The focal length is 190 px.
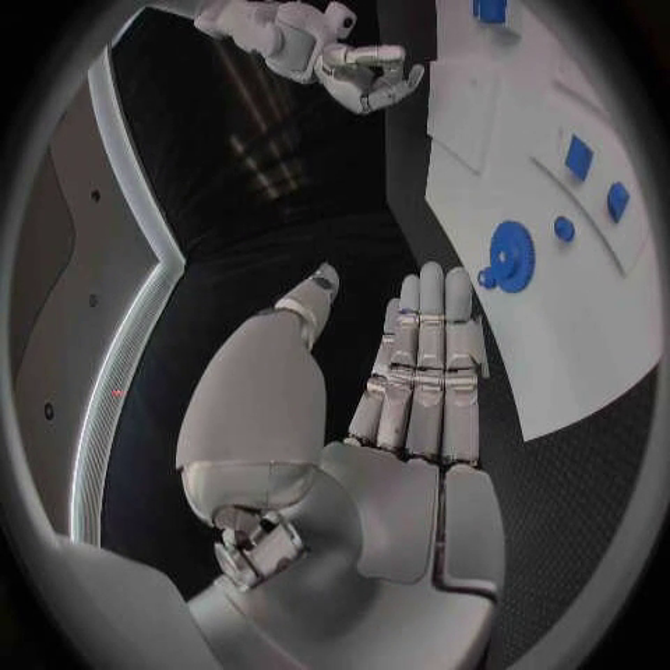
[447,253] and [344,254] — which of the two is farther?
[344,254]

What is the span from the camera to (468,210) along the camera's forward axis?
206 mm

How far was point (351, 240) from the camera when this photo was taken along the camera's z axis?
1173mm

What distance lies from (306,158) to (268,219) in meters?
0.520

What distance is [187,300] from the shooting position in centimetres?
126.6

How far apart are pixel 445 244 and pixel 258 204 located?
139.9 centimetres

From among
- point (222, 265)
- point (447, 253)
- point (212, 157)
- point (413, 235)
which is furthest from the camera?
point (222, 265)

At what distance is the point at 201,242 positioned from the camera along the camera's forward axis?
4.685 feet

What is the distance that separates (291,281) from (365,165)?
2.544 ft

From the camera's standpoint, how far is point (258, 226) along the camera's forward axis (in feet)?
4.532

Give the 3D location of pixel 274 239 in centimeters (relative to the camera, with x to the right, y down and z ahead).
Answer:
(-48.3, -60.2, 135.5)

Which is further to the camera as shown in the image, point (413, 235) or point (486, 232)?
point (413, 235)

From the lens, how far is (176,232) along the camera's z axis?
128.3cm

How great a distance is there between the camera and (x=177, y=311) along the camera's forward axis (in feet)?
4.058

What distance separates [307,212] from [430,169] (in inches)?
47.75

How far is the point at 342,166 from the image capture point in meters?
1.045

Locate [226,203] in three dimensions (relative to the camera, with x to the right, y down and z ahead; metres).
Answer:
(-0.856, -0.832, 1.193)

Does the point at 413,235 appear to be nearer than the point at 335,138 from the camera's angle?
Yes

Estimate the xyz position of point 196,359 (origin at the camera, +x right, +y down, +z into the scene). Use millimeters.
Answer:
(-861, 119, 968)

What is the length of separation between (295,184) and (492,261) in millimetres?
1335

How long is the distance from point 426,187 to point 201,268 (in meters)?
1.828

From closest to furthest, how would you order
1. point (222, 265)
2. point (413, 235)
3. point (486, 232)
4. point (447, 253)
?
point (486, 232) → point (447, 253) → point (413, 235) → point (222, 265)

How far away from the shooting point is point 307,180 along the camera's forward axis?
1120 millimetres
